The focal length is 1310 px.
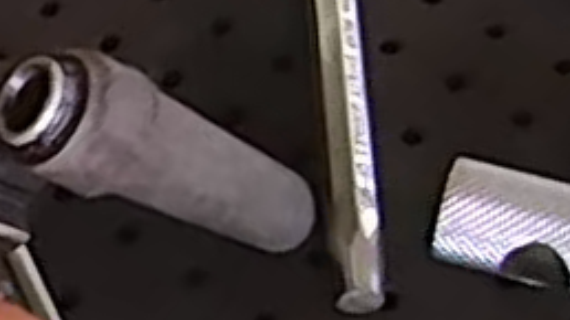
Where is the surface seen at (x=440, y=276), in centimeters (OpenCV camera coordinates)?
(2.9, 2.2, 24.1)

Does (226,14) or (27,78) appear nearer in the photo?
(27,78)

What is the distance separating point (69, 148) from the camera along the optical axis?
0.205 m

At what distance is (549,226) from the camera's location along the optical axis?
0.229 metres

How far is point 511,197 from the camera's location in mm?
235

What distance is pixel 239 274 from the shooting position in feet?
0.806

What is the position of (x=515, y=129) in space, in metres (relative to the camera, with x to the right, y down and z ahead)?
(0.046, -0.006, 0.259)

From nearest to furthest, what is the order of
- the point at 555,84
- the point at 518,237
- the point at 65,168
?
the point at 65,168
the point at 518,237
the point at 555,84

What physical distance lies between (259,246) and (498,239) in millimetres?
44

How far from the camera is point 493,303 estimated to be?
239 millimetres

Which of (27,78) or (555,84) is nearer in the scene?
(27,78)

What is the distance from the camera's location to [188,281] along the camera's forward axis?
247 millimetres

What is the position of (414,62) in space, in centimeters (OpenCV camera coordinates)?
(2.7, -2.0, 26.9)

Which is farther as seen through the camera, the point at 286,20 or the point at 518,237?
the point at 286,20

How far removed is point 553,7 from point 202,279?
0.095 meters

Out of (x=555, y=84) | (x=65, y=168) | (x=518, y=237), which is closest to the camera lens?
(x=65, y=168)

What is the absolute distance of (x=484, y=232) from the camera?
23.3 centimetres

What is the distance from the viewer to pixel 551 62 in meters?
0.267

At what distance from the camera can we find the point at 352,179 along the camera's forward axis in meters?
0.245

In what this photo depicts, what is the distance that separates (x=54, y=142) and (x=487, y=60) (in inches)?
3.98

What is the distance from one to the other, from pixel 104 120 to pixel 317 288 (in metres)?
0.059

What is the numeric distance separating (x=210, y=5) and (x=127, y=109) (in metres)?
0.077

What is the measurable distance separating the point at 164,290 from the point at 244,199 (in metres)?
0.029
